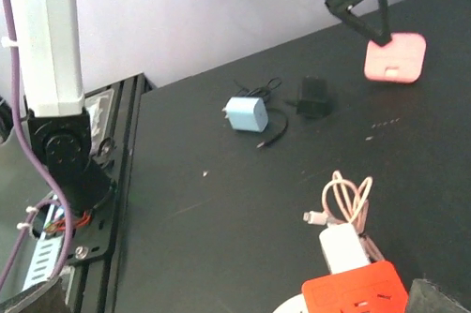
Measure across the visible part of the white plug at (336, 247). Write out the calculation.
Physical size ≈ 2.7 cm
Edges: (322, 254), (358, 239)
Apparent size = sqrt((358 - 322)^2 + (254 - 239)^2) = 39 px
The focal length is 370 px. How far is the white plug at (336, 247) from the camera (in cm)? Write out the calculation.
Distance from the camera = focal length * physical size / apparent size = 370 * 2.7 / 39 = 25.6 cm
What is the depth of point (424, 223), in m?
0.330
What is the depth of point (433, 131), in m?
0.394
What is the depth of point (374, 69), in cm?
45.8
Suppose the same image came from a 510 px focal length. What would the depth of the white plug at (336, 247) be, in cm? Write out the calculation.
Distance from the camera = focal length * physical size / apparent size = 510 * 2.7 / 39 = 35.3 cm
